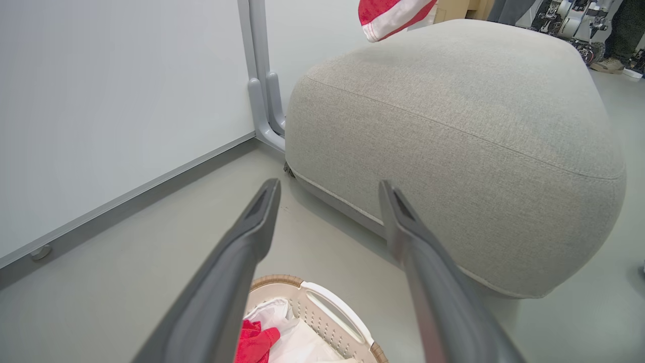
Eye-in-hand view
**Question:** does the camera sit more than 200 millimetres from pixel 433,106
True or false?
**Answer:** True.

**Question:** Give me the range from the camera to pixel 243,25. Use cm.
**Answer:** 64.5 centimetres.

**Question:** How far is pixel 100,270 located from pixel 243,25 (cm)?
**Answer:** 69.6 centimetres.

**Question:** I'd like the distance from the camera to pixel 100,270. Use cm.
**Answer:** 51.9 centimetres.

